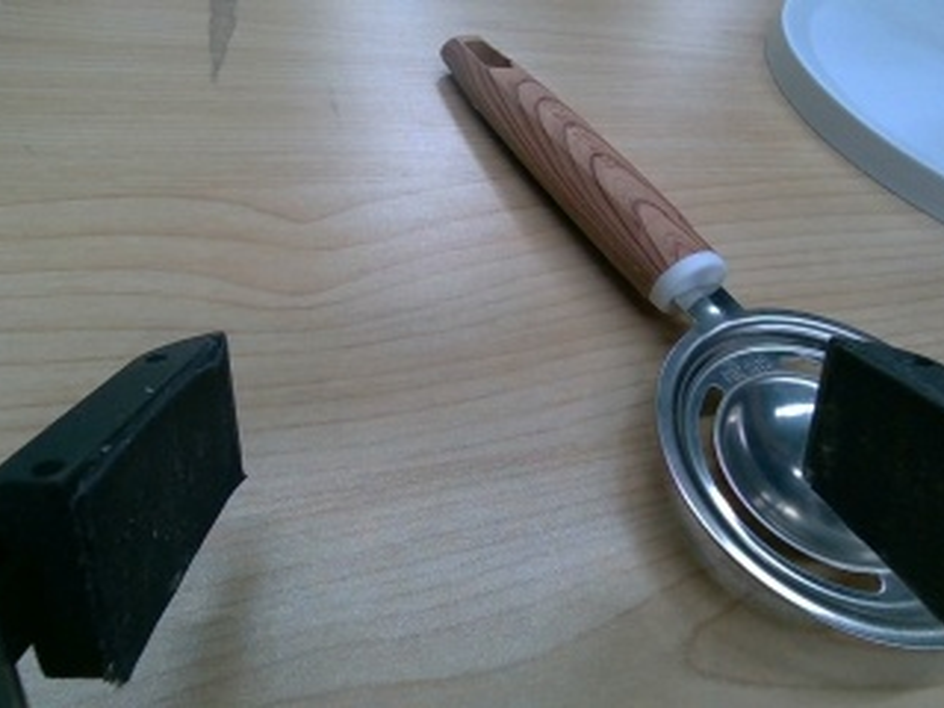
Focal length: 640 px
<question>With the ladle handle as the reference, is the steel egg separator down or up on screen?</question>
<answer>down</answer>
<question>Identify the direction, left or right, in which the steel egg separator must move to be horizontally centred in the picture.</question>
<answer>left</answer>
<question>The ladle handle narrower than 7.9 mm?</question>
<answer>no</answer>
<question>Would moving the ladle handle left or right bring it to the horizontal centre of the image?</question>
<answer>left</answer>
